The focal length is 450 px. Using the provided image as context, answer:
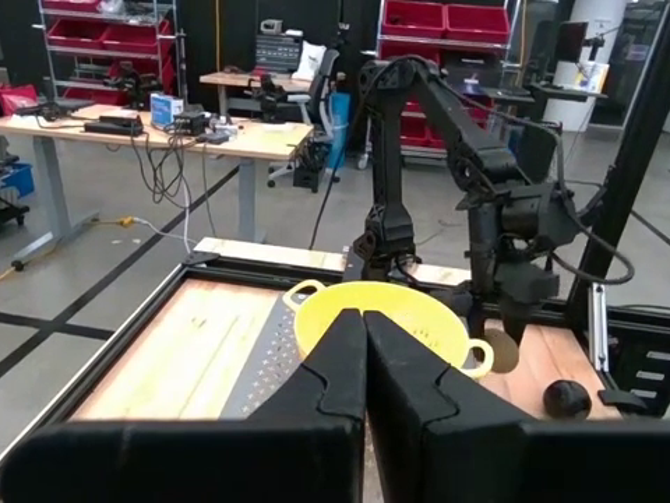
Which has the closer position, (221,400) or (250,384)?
(250,384)

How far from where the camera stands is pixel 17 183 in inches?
120.84

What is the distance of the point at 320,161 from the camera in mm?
2495

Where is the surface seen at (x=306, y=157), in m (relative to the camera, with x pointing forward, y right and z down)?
(2.353, -0.152, -0.489)

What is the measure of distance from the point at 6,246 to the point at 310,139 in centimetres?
191.7

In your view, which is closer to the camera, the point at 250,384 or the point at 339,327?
the point at 339,327

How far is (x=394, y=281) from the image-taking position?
864 mm

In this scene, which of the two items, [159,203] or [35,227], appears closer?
[35,227]

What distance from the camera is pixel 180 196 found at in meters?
3.517

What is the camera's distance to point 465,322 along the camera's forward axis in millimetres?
592

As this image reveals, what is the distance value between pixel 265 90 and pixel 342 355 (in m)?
2.963

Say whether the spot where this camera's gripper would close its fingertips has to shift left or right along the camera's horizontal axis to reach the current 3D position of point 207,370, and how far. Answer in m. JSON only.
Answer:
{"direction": "left", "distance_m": 0.192}

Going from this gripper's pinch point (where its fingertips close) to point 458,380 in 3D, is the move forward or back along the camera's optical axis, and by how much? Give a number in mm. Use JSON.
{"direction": "back", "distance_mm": 39}

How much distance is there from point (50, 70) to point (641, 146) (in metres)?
5.315

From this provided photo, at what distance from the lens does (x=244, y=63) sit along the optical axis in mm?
4695

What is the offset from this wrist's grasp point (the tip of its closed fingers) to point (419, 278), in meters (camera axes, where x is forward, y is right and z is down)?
(0.832, 0.167, 0.036)

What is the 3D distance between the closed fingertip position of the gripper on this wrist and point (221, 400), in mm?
543

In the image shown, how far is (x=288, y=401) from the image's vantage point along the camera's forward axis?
0.209 ft

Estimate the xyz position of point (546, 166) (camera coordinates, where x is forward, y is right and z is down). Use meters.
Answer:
(3.846, 1.775, -0.710)

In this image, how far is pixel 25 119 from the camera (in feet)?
7.168

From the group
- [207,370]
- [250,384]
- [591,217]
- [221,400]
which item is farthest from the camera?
[591,217]

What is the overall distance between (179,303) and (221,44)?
4547mm

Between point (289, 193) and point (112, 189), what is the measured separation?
1.423 m

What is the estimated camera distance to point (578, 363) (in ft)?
2.405

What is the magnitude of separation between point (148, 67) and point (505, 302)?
15.858 ft

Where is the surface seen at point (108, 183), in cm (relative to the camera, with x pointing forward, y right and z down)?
(364.1, -186.3, -55.5)

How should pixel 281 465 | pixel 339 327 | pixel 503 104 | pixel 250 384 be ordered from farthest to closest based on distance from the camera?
1. pixel 503 104
2. pixel 250 384
3. pixel 339 327
4. pixel 281 465
